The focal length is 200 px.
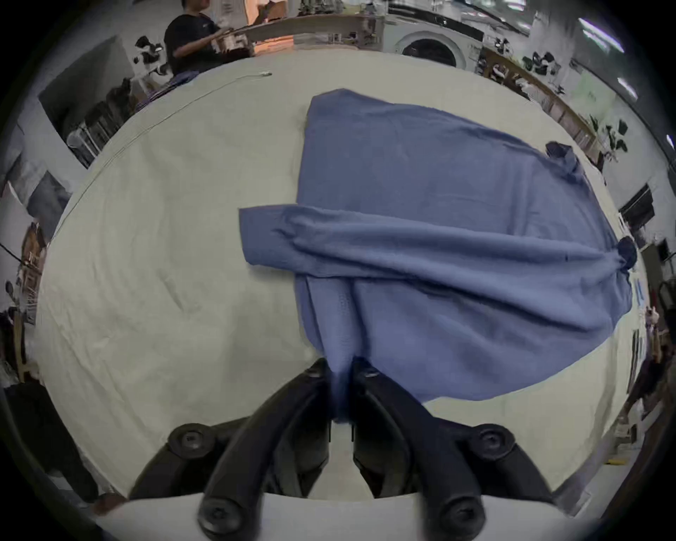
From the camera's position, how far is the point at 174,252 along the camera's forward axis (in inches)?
5.09

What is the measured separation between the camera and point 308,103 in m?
0.199

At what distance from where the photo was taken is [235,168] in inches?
6.20

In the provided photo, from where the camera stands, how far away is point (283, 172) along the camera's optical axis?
15.6cm

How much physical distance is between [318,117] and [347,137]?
0.133ft

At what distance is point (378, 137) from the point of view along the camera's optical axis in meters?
0.160

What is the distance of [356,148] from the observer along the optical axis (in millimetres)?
157

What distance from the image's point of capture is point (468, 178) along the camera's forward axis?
0.151 metres

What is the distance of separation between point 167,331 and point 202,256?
0.214 feet

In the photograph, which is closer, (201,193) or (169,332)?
(169,332)

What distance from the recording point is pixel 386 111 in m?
0.164

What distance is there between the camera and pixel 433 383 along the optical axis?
128 millimetres

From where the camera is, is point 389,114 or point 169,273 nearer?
point 169,273

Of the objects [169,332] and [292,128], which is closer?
[169,332]

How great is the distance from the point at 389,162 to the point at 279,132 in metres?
0.122

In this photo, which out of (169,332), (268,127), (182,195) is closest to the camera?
(169,332)

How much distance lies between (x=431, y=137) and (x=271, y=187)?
164mm

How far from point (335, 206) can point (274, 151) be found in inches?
3.62

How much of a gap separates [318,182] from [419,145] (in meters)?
0.109

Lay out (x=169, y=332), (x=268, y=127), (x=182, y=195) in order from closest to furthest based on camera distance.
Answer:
(x=169, y=332), (x=182, y=195), (x=268, y=127)

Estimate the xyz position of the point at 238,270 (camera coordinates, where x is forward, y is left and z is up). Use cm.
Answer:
(13.1, 7.0, 0.1)

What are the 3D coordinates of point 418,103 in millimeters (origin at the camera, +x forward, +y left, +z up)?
(204, -114, 238)

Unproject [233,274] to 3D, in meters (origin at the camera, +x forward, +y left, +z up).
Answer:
(0.130, 0.074, -0.002)
